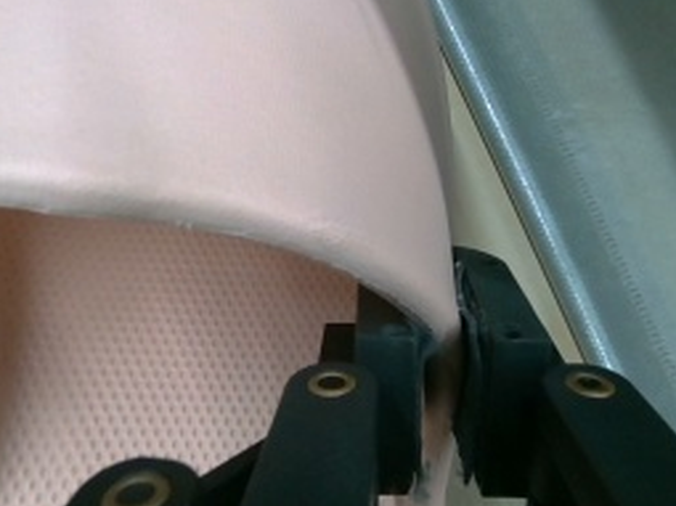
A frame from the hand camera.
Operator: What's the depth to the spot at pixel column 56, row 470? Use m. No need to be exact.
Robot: Estimated at 0.15 meters.
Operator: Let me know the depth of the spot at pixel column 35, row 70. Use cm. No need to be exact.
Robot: Estimated at 7 centimeters.
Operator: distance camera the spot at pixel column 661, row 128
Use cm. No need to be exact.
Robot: I'd say 20 centimeters.
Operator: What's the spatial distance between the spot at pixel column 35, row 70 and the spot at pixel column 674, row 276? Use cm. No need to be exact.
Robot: Straight line: 19 centimeters.
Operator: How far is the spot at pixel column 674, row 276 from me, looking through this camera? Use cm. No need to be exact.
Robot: Approximately 19 centimeters.
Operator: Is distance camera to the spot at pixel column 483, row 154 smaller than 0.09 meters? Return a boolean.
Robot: False
